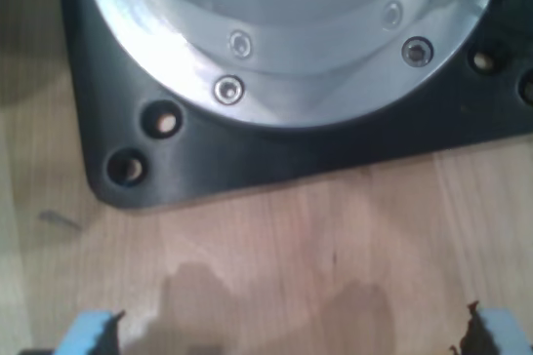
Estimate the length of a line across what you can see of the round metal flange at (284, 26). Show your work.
Real span ≈ 9.9 cm
Opposite edges: (110, 26), (473, 28)
Span in the image = sqrt((473 - 110)^2 + (28 - 26)^2) = 363 px
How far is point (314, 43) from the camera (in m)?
0.114
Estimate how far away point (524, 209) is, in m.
0.175
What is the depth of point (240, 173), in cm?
17.6
